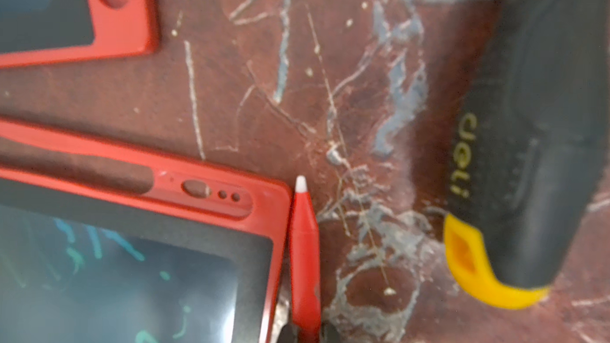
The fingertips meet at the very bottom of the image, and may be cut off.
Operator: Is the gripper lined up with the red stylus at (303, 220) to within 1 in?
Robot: no
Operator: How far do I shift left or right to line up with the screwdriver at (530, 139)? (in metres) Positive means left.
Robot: -0.040
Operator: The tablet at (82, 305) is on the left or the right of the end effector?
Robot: left
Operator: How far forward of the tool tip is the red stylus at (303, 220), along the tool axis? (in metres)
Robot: 0.006
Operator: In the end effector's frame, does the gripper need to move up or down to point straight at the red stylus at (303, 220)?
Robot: up
